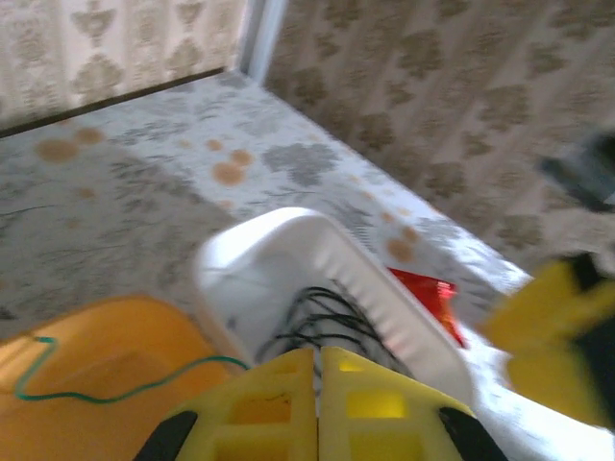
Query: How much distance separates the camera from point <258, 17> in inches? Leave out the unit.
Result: 23.6
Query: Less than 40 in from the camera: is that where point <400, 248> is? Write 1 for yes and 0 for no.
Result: 1
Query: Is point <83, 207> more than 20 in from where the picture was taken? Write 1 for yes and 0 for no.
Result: 0
